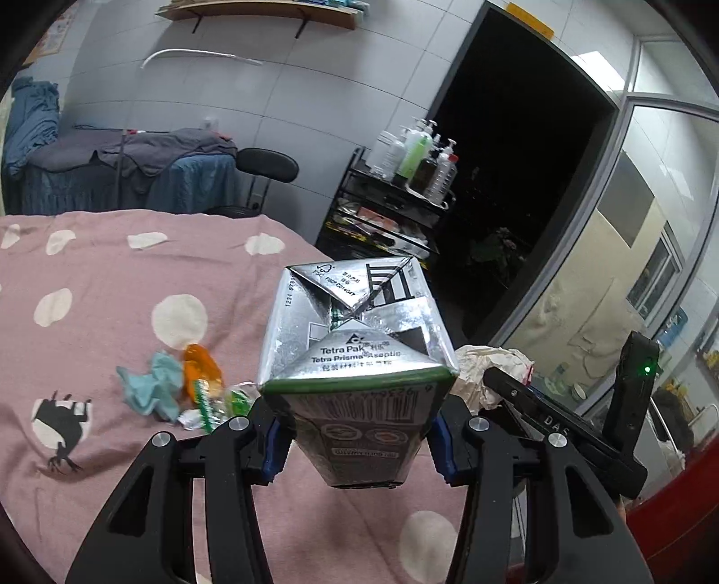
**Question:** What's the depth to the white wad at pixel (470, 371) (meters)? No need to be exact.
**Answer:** Roughly 0.22 meters.

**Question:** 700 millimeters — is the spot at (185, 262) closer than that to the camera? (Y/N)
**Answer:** Y

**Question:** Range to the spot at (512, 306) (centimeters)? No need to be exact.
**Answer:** I'd estimate 154 centimeters.

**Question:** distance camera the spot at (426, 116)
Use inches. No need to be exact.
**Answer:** The camera is 41 inches from the spot at (426, 116).

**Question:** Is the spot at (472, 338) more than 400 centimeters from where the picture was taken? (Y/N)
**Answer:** N

